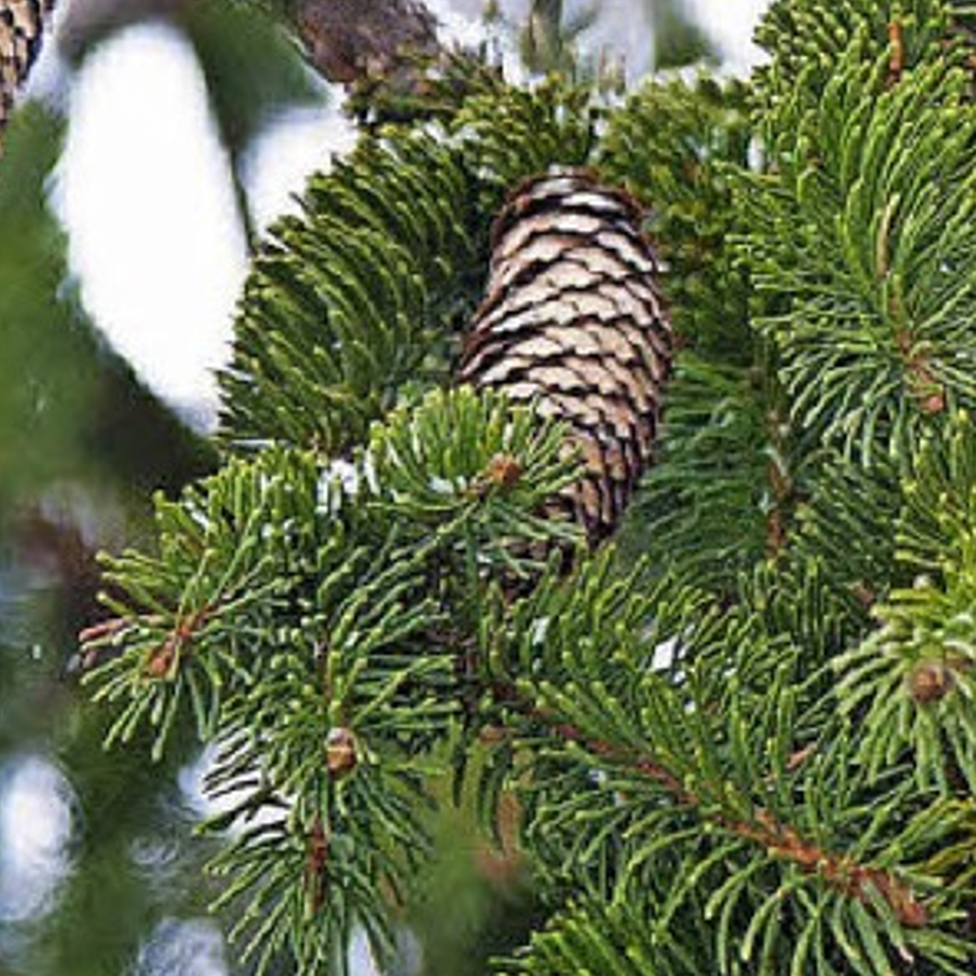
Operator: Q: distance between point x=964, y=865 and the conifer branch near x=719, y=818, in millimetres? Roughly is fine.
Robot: 54 mm
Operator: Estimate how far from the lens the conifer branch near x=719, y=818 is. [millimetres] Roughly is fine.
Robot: 891 mm
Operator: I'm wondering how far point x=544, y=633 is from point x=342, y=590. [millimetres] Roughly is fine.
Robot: 47 mm
